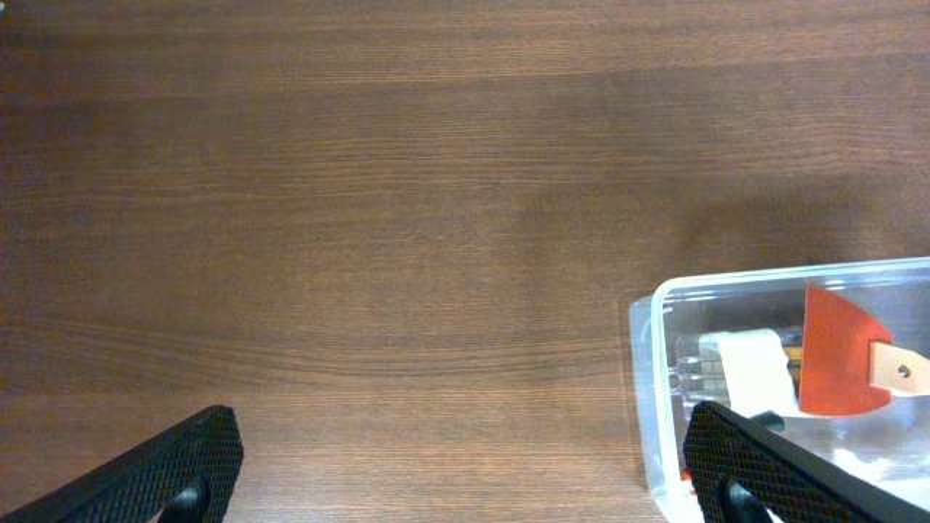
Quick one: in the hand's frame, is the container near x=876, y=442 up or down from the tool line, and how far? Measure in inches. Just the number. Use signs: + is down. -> 9
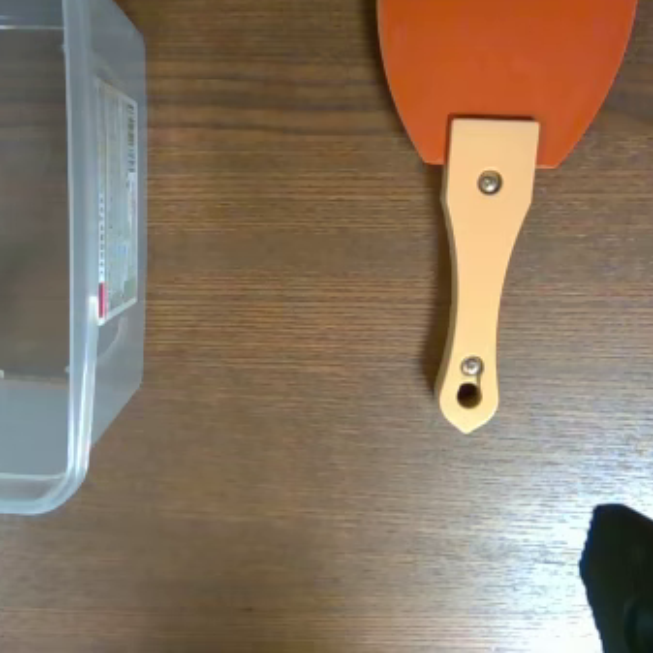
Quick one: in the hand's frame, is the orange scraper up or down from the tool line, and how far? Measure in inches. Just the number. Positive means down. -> -2
